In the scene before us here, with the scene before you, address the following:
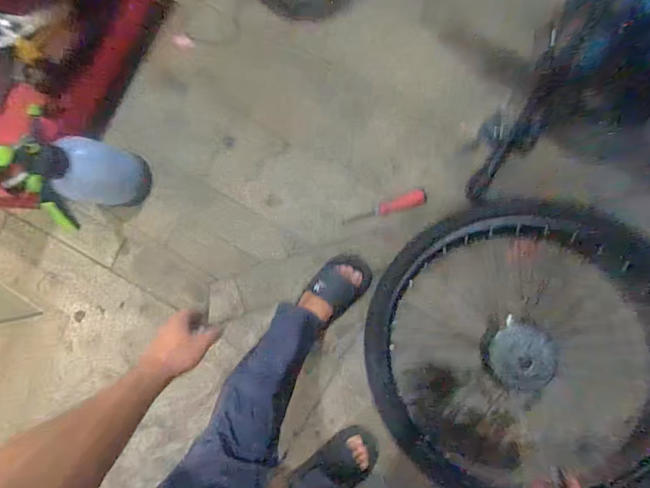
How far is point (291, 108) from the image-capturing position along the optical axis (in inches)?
36.25

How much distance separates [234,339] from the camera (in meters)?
0.954

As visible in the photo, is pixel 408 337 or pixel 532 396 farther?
pixel 408 337

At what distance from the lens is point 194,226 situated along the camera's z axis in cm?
99.2

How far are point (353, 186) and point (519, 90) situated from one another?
416 millimetres

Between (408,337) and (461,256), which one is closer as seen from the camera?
(461,256)

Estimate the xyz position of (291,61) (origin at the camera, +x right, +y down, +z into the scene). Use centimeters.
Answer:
(-8.0, -43.5, 91.5)

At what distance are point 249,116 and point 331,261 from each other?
0.411 metres

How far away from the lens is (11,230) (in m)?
1.024

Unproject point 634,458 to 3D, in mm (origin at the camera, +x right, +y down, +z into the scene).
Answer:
(556, 385, 691)

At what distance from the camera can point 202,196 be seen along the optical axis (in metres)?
0.981

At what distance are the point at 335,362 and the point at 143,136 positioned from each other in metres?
0.742

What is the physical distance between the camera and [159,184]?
38.85 inches

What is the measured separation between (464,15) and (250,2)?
0.504m

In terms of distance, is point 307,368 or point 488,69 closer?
point 488,69

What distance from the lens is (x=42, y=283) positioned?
103.0 cm

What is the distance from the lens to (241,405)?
1.839ft

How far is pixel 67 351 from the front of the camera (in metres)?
1.013

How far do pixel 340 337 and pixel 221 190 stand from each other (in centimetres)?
47.0

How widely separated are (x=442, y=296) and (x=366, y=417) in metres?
0.335

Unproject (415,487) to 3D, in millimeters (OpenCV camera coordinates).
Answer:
(206, 556, 880)
